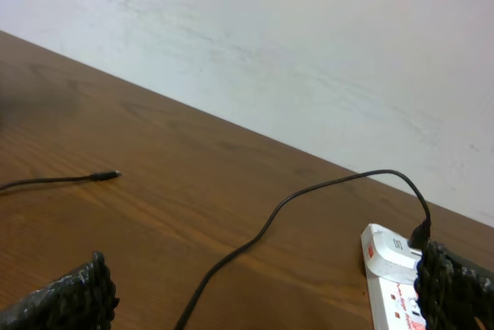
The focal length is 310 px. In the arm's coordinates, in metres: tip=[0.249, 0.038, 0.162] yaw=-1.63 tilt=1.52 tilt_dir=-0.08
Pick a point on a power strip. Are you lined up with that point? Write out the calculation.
Power strip: pixel (389, 260)
Spot straight below the gripper: below the picture
Offset right in the picture: about 0.180 m
Offset up in the picture: about 0.174 m
Picture right, in the arm's axes = (cos(yaw), sin(yaw)) = (cos(-1.63), sin(-1.63)) = (-0.059, -0.998)
Picture up, in the arm's axes = (-sin(yaw), cos(yaw)) = (0.998, -0.059)
Move = offset right * picture right + offset up * picture up = 0.180 * (-0.059, -0.998) + 0.174 * (0.998, -0.059) = (0.163, -0.190) m
Target = tip + move = (0.249, 0.038) + (0.163, -0.190) = (0.412, -0.152) m
Length of the move = sqrt(0.163^2 + (-0.190)^2) = 0.250 m
Lined up (within 0.02 m)? 0.250 >= 0.02, so no
